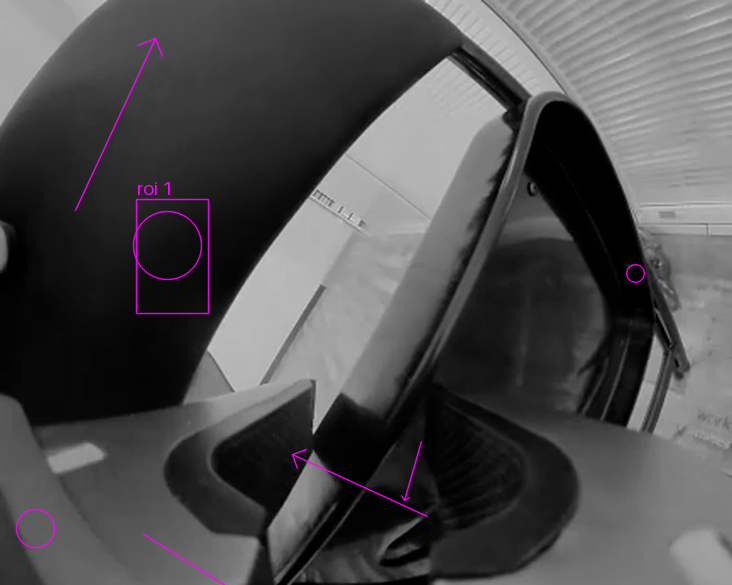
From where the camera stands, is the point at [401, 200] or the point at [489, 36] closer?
point at [489, 36]

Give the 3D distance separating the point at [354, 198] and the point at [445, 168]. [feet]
4.4

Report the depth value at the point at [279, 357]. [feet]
13.2

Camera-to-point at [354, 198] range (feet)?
7.3

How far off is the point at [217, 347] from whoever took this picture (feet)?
12.0

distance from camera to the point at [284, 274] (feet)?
12.3

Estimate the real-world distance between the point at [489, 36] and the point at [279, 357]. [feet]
14.2

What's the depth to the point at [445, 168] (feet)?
3.3

